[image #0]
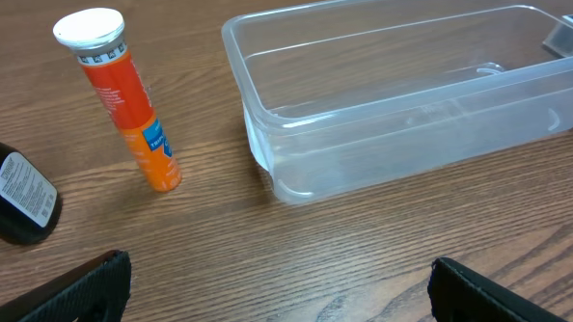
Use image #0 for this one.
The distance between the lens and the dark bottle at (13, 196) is 20 centimetres.
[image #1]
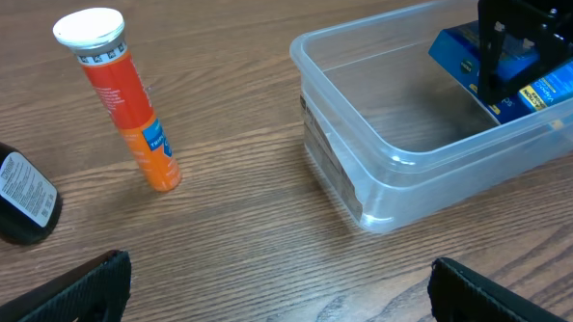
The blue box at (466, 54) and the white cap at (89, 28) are 27 centimetres apart.
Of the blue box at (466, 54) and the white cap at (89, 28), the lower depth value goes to the white cap.
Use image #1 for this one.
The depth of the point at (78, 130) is 30 centimetres.
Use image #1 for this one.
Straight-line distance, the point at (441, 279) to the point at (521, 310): 3 centimetres.
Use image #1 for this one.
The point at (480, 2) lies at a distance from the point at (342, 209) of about 17 centimetres.
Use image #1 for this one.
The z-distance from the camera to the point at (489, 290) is 7 centimetres.
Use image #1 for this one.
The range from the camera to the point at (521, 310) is 6 centimetres.
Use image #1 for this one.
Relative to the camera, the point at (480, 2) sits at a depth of 21 centimetres.
